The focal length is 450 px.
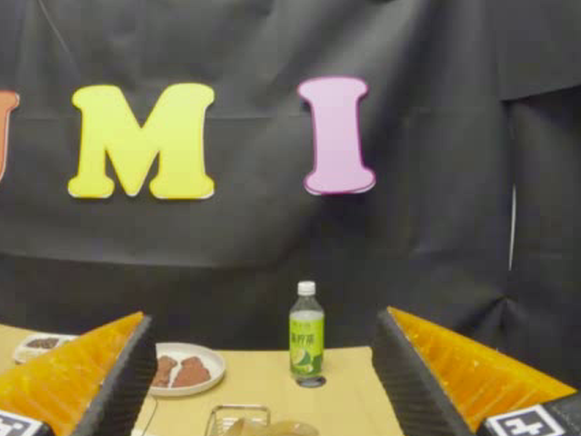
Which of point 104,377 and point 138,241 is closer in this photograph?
point 104,377

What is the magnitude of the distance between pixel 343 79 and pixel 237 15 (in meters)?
0.32

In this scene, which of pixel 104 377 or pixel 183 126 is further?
pixel 183 126

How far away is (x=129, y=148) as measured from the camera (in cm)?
98.3

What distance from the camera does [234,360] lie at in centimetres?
87.1

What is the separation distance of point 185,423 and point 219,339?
1.383 feet

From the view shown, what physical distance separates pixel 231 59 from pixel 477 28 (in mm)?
657

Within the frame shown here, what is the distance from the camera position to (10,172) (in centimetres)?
93.9

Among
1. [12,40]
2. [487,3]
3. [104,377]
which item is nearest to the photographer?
[104,377]

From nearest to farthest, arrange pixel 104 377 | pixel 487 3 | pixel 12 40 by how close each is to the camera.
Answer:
pixel 104 377, pixel 12 40, pixel 487 3

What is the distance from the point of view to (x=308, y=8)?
98.1 cm

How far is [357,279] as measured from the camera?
3.468 ft

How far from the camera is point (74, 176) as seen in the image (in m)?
0.97

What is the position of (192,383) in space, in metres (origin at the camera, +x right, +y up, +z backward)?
(-0.166, -0.341, -0.733)

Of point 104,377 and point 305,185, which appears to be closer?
point 104,377

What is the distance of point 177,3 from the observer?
0.95 m

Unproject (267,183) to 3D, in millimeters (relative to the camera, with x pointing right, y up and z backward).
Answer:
(-52, 87, -1009)

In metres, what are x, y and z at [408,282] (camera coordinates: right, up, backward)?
(0.288, -0.186, -1.067)

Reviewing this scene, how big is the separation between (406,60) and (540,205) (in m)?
0.52

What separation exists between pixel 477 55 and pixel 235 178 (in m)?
0.71

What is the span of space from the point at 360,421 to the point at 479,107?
2.812ft

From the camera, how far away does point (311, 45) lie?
39.09 inches

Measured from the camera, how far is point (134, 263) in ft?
3.25
